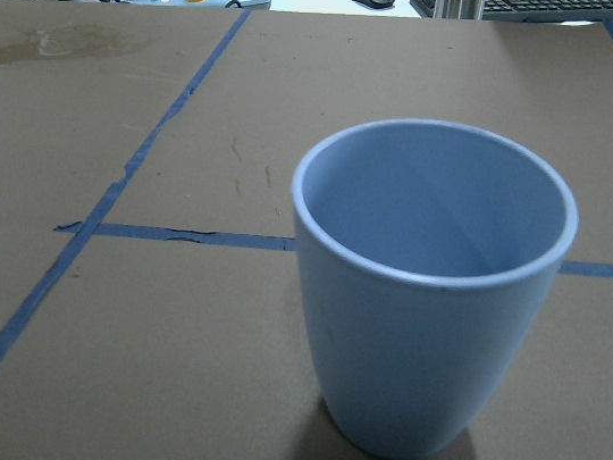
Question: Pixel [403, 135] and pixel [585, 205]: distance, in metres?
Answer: Somewhere around 0.200 m.

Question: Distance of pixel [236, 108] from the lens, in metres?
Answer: Somewhere near 0.420 m.

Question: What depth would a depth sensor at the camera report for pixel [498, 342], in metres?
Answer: 0.139 m from the camera.

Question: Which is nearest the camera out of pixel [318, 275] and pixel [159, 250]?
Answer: I'd say pixel [318, 275].

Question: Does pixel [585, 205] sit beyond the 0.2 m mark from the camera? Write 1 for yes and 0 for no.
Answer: 1

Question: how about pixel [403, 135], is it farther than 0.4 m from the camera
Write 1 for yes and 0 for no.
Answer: 0

